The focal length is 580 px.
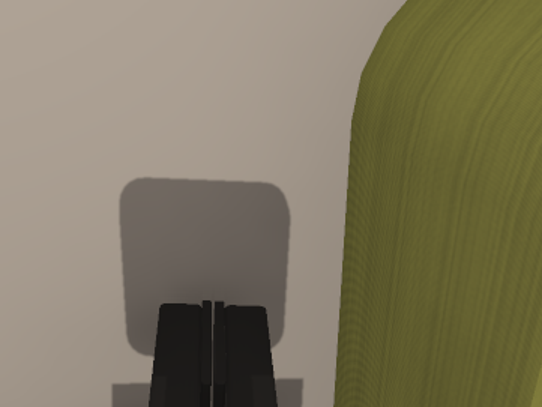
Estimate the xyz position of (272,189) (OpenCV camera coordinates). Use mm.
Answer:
(0, -3, 130)

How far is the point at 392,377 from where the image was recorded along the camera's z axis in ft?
0.44

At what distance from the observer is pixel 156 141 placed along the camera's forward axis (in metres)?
0.11

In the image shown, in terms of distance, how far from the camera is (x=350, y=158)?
0.437 ft

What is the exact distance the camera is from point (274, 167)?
12.7 cm

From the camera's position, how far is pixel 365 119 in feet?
0.41

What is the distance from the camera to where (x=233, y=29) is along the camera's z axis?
111 mm

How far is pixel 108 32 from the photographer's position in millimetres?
102

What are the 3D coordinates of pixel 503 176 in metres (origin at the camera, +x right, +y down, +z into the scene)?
(0.035, -0.004, 0.092)

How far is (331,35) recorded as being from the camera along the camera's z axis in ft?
0.39

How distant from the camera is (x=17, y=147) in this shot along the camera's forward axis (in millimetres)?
104
